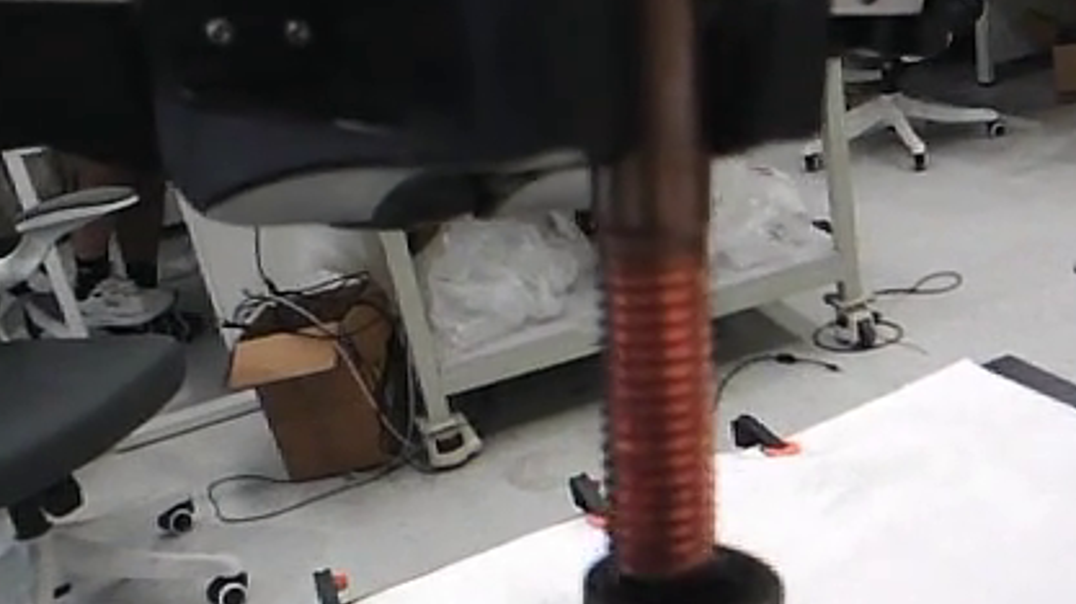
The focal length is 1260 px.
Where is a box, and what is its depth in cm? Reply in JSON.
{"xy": [326, 422], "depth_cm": 257.1}
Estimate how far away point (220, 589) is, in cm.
219.9
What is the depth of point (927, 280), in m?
3.016
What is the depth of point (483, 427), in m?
2.709
